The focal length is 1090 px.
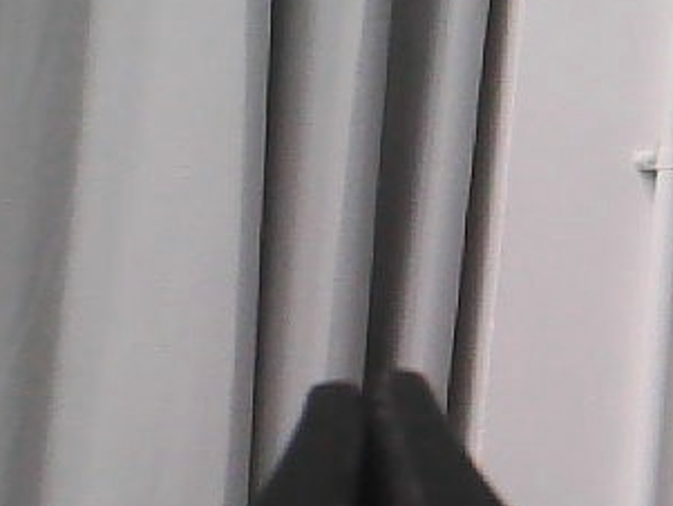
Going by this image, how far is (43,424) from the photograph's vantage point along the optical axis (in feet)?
2.45

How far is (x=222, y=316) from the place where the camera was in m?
0.72

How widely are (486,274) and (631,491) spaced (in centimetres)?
18.1

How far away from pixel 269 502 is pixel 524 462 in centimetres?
70.3

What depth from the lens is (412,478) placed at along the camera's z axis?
93mm

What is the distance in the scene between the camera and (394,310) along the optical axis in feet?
2.55

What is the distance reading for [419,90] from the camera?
765 millimetres

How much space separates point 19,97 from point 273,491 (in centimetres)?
66.7

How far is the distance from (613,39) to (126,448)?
434mm

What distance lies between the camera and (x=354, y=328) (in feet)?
2.47

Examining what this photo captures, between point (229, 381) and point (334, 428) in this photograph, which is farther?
point (229, 381)

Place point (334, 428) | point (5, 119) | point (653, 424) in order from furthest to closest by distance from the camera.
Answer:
point (653, 424), point (5, 119), point (334, 428)

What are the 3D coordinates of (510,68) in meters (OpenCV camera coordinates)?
(0.122, -0.128, 0.751)

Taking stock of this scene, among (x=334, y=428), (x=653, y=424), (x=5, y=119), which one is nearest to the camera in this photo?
(x=334, y=428)

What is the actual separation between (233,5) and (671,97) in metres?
0.31

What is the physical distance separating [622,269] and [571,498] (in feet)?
0.53

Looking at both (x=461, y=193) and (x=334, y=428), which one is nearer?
(x=334, y=428)

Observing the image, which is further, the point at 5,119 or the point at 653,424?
the point at 653,424

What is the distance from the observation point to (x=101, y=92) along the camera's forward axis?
0.73 m

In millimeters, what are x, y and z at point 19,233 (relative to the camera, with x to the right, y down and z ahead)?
(-205, -13, 721)

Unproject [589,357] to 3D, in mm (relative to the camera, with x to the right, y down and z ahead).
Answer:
(177, 72, 770)

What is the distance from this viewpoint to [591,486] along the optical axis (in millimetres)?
776

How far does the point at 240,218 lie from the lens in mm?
712
